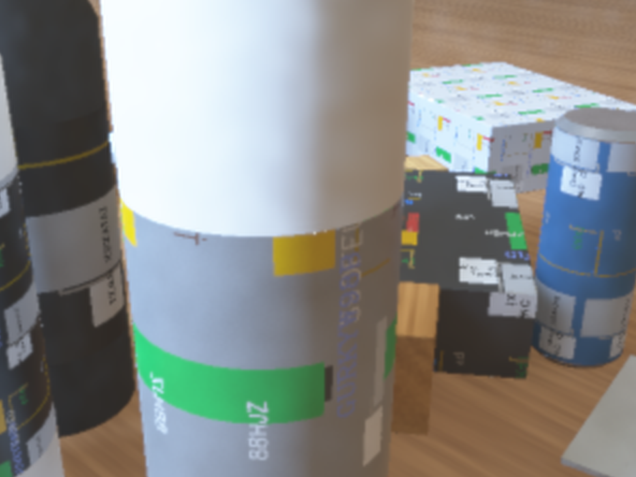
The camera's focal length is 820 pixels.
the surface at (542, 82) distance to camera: 80.6 centimetres
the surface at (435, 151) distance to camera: 74.4 centimetres
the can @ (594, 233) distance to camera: 41.1 centimetres
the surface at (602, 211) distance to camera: 40.6 centimetres
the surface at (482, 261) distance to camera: 45.1 centimetres
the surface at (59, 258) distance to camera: 35.7 centimetres
